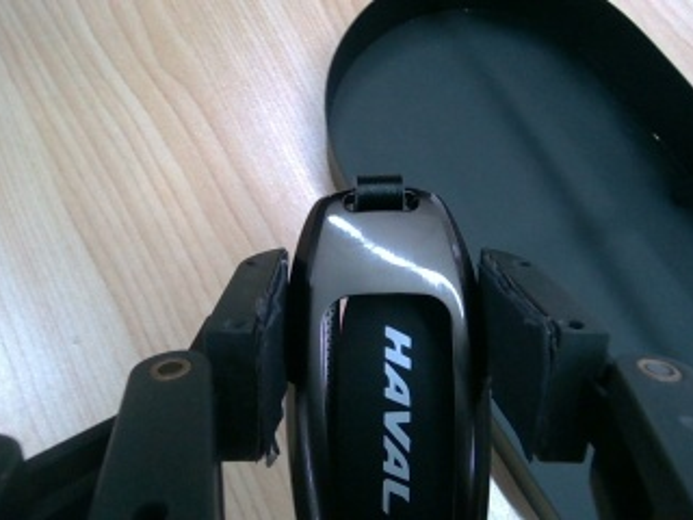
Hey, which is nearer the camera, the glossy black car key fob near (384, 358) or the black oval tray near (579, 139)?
The closer one is the glossy black car key fob.
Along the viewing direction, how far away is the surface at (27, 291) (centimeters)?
20.4 cm.
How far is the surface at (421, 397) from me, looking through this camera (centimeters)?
Its depth is about 8.4 cm.
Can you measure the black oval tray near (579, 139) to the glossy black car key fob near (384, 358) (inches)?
Close to 7.7 in.
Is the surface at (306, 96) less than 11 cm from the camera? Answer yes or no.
no
